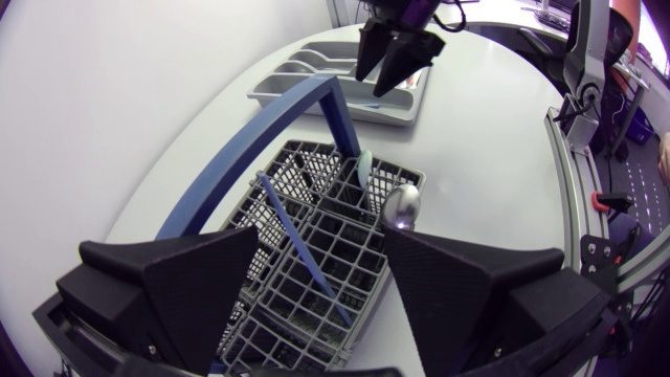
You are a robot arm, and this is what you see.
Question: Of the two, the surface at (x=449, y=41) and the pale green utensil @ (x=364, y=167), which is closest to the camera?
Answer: Looks like the pale green utensil @ (x=364, y=167).

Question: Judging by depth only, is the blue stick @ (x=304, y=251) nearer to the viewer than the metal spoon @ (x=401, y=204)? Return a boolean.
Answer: True

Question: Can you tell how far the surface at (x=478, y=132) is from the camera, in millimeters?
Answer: 347 mm.

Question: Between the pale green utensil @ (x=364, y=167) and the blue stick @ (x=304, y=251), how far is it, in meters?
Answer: The distance is about 0.081 m.

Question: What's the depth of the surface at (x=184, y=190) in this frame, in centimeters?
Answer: It's about 43.0 cm away.

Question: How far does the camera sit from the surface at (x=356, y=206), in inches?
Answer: The surface at (x=356, y=206) sits about 7.1 in away.

